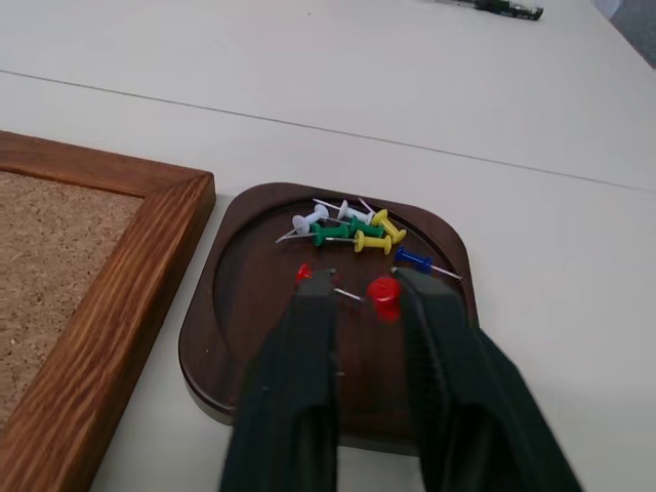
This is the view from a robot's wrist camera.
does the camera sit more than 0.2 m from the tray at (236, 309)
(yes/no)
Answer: no
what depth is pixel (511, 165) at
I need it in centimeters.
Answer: 21.7 cm
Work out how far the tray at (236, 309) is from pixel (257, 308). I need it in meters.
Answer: 0.007 m
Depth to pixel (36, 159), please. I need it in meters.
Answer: 0.149 m
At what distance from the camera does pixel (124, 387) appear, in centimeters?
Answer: 10.6 cm
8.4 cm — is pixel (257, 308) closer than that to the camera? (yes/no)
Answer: no
